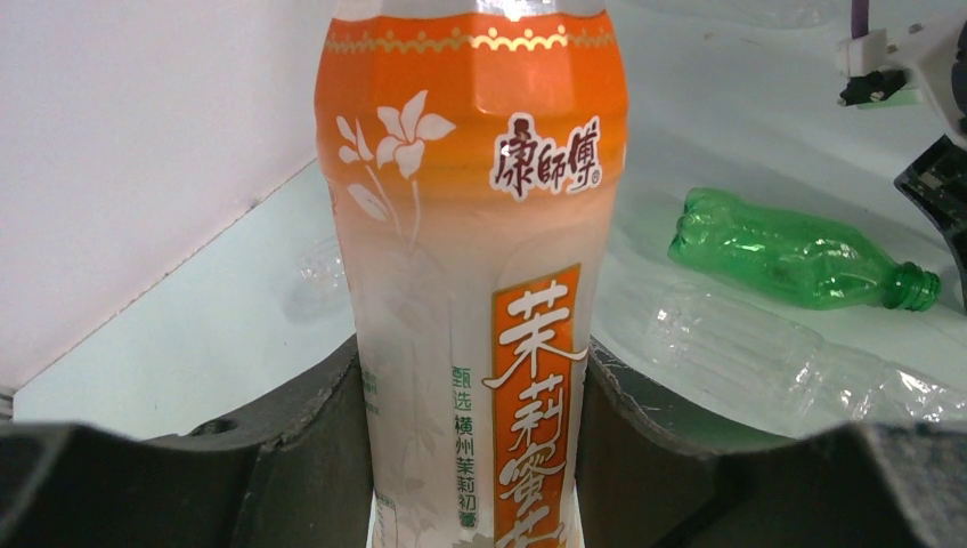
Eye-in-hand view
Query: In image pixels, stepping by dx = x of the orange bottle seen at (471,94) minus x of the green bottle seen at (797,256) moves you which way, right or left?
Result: left
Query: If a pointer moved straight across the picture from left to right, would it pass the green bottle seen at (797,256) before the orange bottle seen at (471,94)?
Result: no
